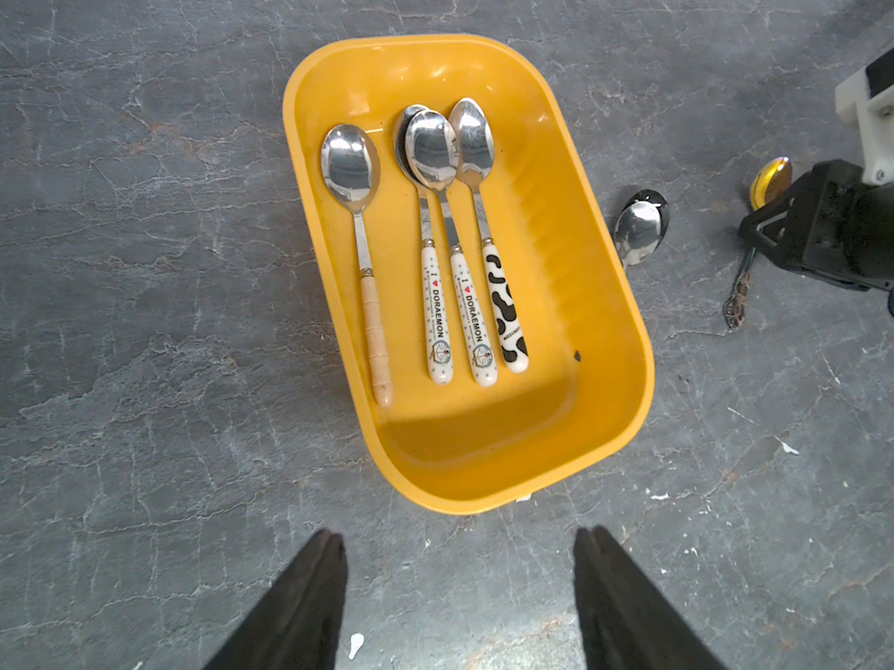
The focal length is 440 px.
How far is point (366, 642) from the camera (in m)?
0.230
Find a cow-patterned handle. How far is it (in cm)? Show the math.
Location: (495, 273)
Opposite edges: (488, 241), (519, 372)
Size in pixels = sqrt((519 - 488)**2 + (372 - 241)**2) = 135 px
Actual size ~ 8.5 cm
Distance from the camera = focal length * actual size / size in pixels = 440 * 8.5 / 135 = 27.7 cm
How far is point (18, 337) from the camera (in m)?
0.225
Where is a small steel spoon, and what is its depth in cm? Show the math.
Location: (469, 121)
Opposite edges: (465, 98), (509, 367)
Size in pixels = sqrt((509 - 465)**2 + (367 - 98)**2) = 273 px
Actual size ~ 17.6 cm
Distance from the camera = focal length * actual size / size in pixels = 440 * 17.6 / 273 = 28.4 cm
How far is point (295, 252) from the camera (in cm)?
27.5
